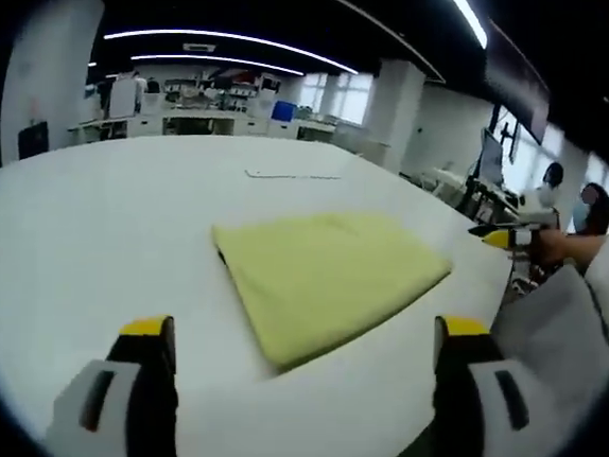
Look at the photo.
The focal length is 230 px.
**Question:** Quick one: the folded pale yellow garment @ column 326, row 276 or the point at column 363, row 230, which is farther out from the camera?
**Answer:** point at column 363, row 230

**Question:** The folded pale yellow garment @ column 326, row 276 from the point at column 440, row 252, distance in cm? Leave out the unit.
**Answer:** 29.5

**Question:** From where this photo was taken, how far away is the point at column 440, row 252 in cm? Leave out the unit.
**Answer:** 41.4

